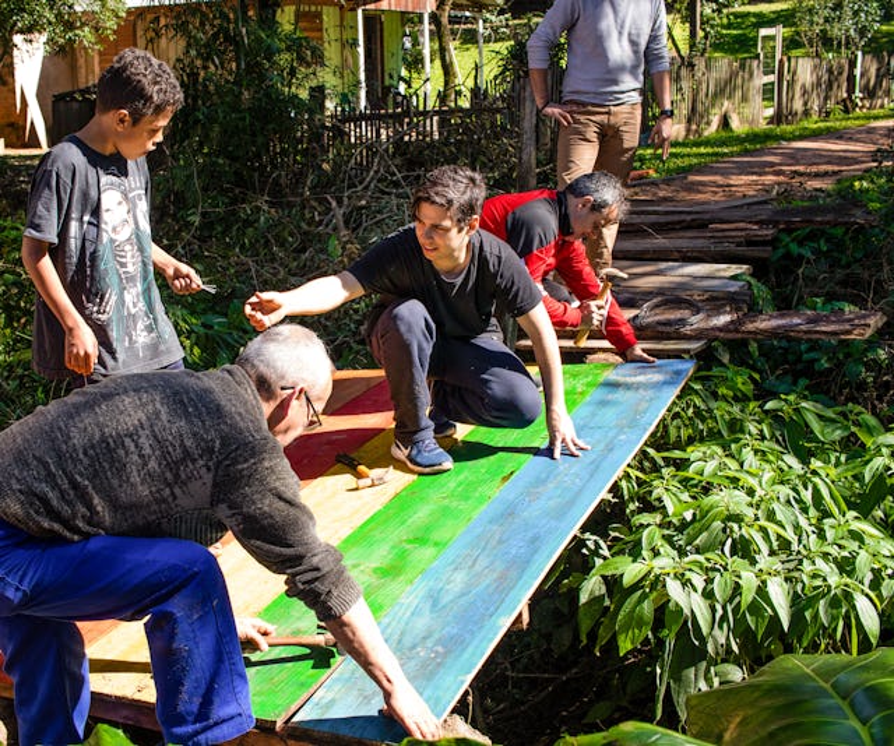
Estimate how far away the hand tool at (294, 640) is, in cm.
298.4
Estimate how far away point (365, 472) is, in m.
4.168
